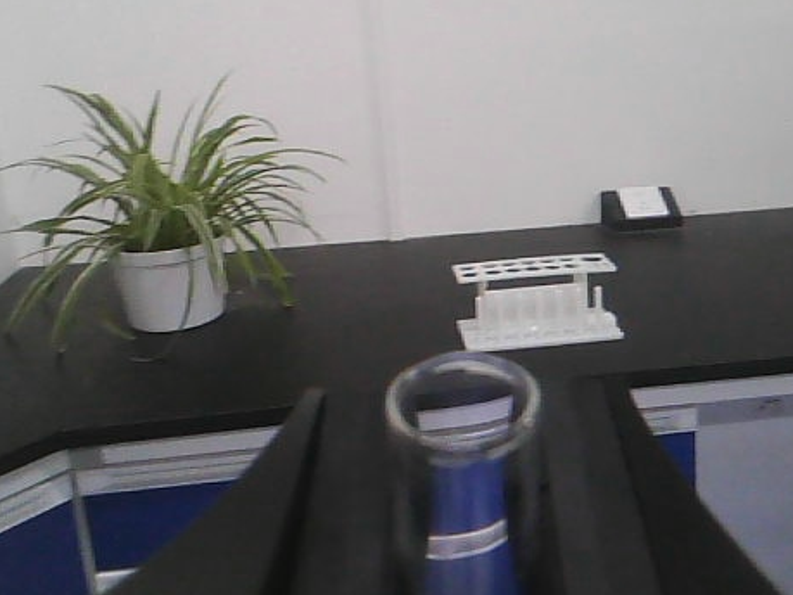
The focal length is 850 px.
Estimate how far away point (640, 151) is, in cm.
174.3
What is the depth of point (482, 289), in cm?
116.2
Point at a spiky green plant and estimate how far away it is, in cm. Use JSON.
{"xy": [228, 184], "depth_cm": 127.5}
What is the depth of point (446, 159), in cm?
169.3
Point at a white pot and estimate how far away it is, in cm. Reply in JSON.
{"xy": [156, 282], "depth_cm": 122.0}
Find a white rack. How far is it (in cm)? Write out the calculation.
Pixel: (543, 313)
Edges: (534, 256), (542, 344)
Size in the image = √((542 − 534)² + (344 − 256)²) = 88 px
Real size ≈ 12.3 cm
Depth = focal length × real size ÷ size in the image = 850 × 12.3 ÷ 88 = 118.8 cm
